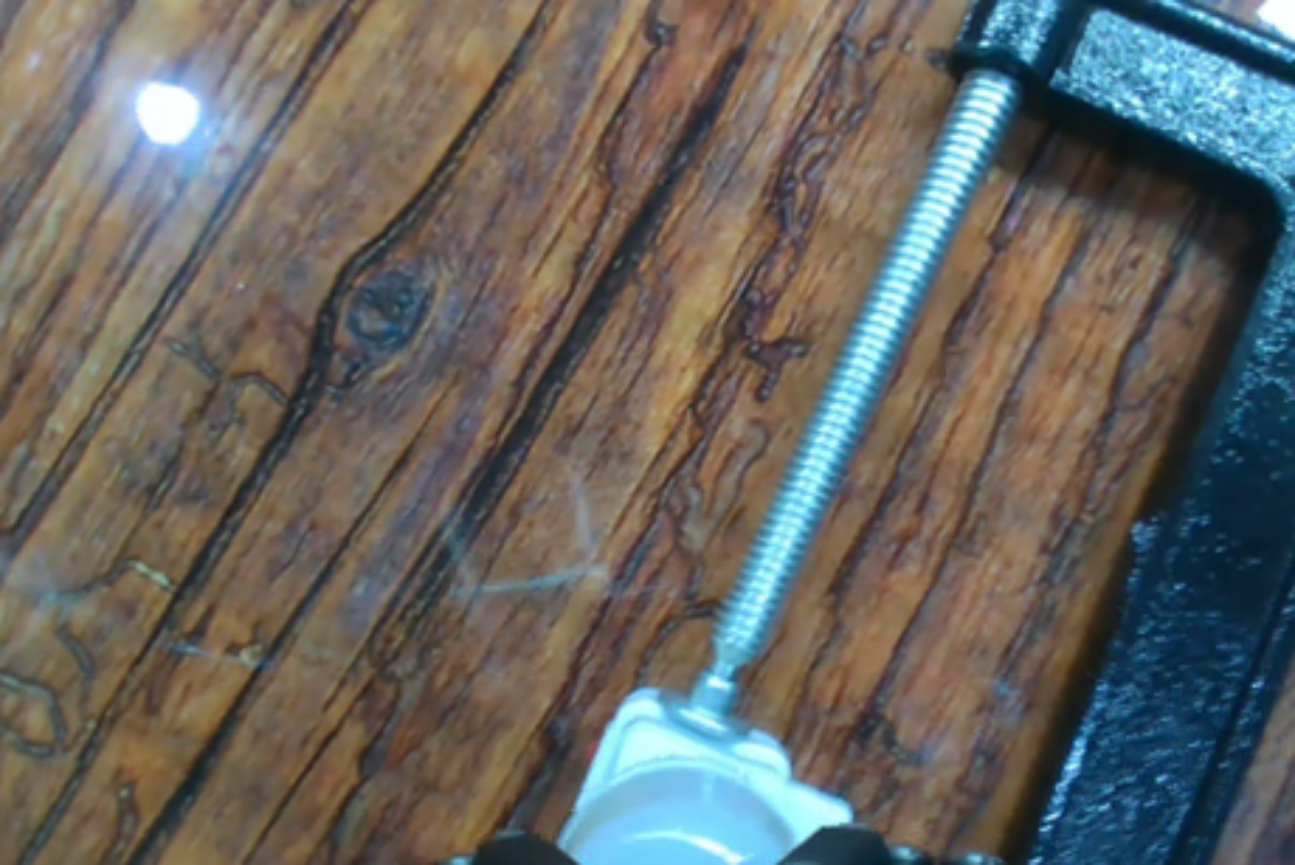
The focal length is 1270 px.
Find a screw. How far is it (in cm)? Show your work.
Location: (989, 94)
Opposite edges: (703, 711), (998, 75)
Size in the image = √((998 − 703)² + (711 − 75)²) = 701 px
True size ≈ 17.1 cm
Depth = focal length × true size / size in the image = 1270 × 17.1 / 701 = 31.0 cm
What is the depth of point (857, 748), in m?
0.330
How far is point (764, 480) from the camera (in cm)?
33.2
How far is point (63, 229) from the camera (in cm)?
33.5
